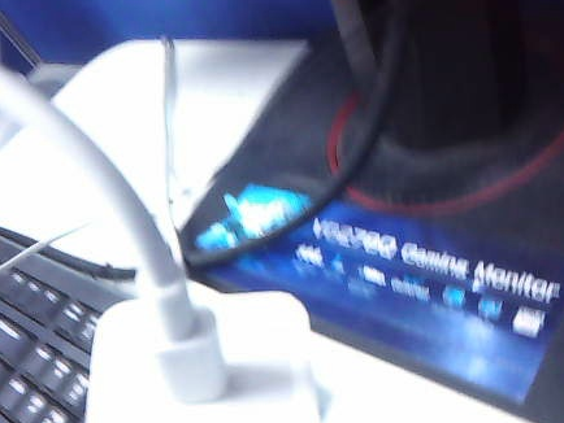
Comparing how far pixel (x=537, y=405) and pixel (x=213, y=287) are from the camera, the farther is pixel (x=213, y=287).
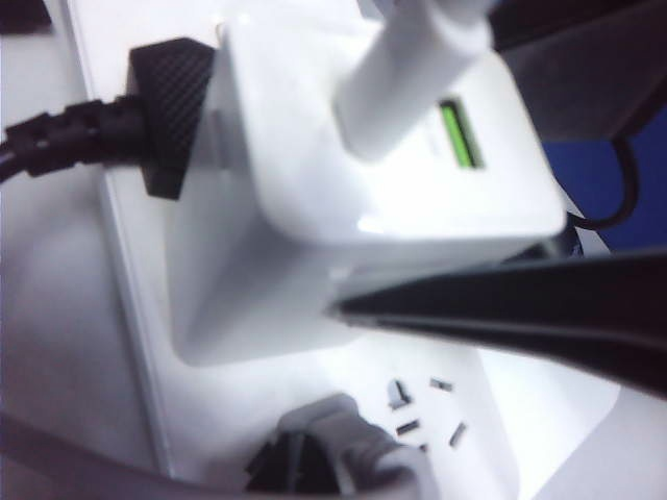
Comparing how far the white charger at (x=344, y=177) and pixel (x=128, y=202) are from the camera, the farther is pixel (x=128, y=202).
